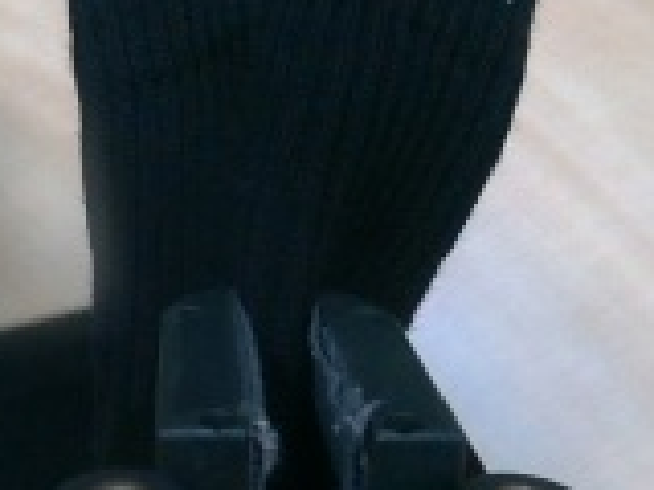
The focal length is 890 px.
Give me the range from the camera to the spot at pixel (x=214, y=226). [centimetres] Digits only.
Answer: 10.5
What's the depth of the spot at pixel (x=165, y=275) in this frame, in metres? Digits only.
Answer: 0.104
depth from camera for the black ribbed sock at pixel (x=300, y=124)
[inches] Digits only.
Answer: 4.2
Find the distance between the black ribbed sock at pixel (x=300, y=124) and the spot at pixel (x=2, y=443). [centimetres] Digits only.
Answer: 12.7
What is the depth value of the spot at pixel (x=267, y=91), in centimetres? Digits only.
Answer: 10.7
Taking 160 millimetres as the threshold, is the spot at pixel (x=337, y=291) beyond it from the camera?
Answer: no
